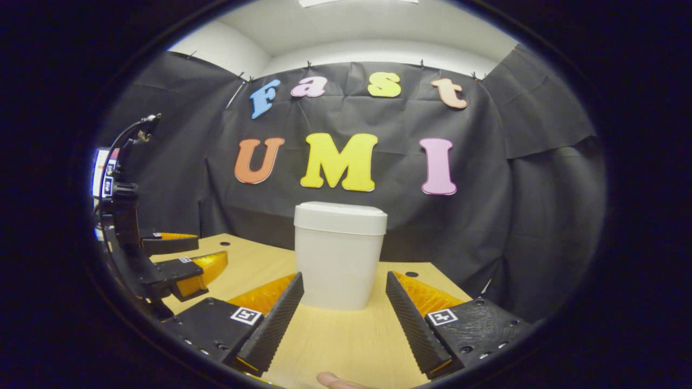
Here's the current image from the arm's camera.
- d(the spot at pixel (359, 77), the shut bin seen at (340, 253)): 1052 mm
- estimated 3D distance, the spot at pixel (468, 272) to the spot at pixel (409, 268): 358 mm
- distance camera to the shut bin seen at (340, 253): 339 mm
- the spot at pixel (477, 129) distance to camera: 636 mm
